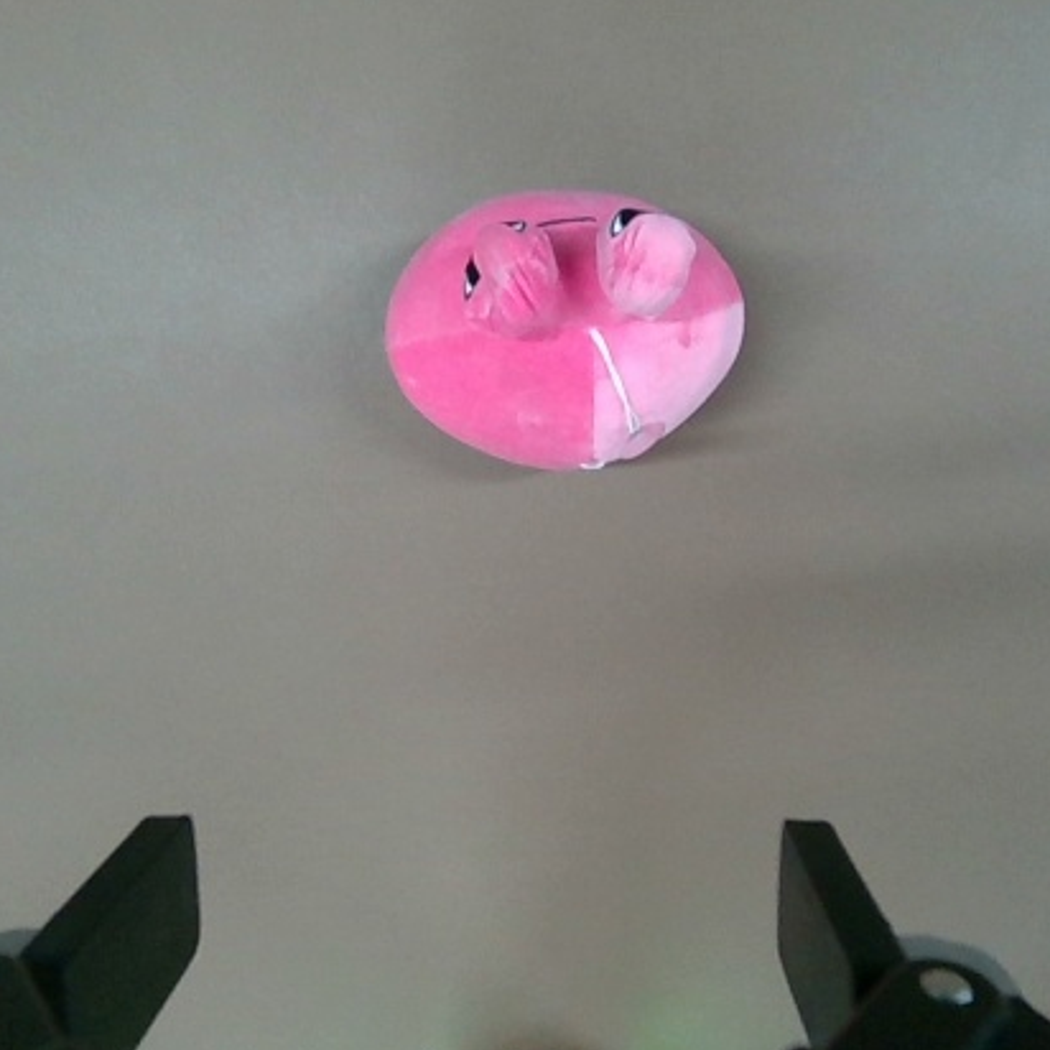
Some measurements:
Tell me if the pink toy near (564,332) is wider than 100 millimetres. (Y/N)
Y

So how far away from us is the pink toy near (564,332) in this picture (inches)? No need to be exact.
18 inches

